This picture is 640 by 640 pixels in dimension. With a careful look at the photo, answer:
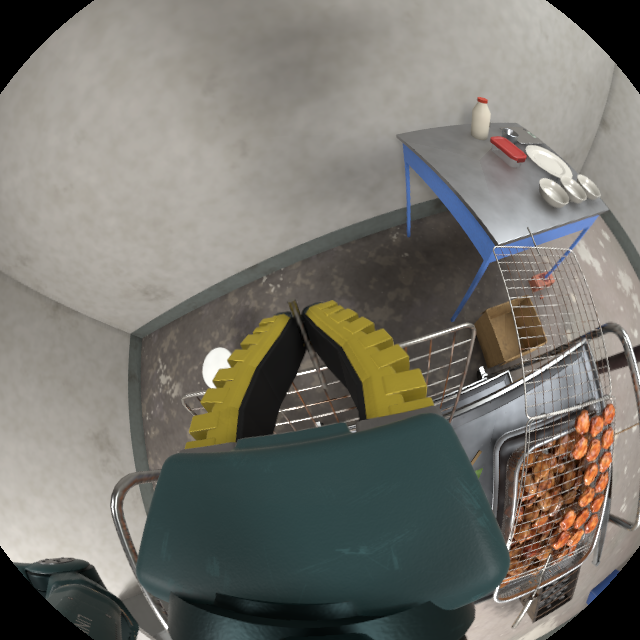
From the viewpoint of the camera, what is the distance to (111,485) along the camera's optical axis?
104.4cm

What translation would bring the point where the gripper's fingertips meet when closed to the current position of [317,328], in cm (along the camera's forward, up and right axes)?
(-2.7, 0.3, 0.8)

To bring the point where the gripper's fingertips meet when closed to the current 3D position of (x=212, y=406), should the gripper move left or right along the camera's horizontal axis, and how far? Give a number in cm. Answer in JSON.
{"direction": "left", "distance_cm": 3.3}

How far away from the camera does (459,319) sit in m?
1.215

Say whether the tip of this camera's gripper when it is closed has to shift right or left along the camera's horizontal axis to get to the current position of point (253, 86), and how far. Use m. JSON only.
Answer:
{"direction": "left", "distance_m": 0.252}

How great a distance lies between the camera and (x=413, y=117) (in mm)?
800

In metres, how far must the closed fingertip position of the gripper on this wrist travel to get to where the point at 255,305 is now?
1.611

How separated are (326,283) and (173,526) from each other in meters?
1.558

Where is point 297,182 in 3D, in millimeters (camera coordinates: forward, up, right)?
(1090, 720, -118)

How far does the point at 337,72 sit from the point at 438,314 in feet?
4.413

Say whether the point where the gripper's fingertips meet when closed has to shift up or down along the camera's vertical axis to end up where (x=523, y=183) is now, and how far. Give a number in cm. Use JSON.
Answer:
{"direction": "up", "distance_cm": 52.5}

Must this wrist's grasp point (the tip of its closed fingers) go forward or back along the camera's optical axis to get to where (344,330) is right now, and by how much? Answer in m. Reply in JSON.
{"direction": "back", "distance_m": 0.038}

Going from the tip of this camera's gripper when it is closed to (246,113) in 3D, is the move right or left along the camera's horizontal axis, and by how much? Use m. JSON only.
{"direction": "left", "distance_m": 0.296}

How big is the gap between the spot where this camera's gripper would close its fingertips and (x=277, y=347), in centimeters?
3.2

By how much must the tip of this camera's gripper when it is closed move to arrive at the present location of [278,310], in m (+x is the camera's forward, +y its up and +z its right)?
(1.463, 0.072, -0.276)

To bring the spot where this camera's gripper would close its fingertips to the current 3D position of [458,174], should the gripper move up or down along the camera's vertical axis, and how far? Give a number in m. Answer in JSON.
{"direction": "up", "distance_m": 0.537}

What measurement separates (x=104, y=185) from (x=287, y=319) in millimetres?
1351

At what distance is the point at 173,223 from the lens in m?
1.074

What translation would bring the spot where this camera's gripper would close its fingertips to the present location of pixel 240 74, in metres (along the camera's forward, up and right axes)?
(0.370, 0.943, -0.294)

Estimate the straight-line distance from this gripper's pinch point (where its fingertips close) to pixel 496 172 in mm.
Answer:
1003
